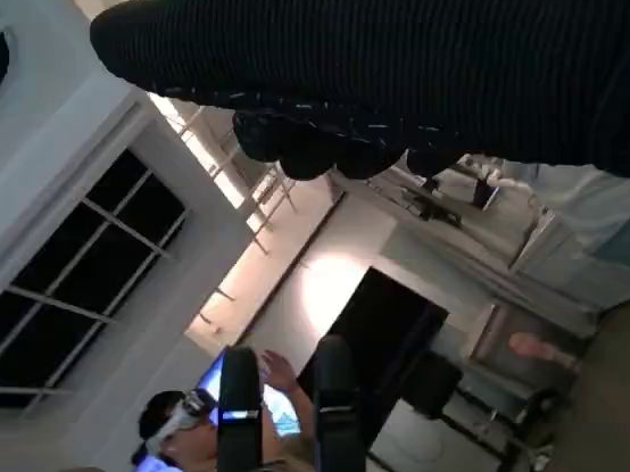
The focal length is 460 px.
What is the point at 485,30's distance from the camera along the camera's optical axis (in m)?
0.057

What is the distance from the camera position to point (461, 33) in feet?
0.191

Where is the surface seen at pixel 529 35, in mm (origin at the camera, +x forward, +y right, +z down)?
(55, 26, -24)

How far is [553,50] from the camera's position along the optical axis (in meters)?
0.054

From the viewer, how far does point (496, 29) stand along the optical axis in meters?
0.056

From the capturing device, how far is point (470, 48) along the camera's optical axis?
0.191 feet

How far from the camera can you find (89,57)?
3.761ft

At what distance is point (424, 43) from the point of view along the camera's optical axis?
6.0 cm

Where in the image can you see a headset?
(176, 417)

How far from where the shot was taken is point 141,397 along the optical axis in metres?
1.618
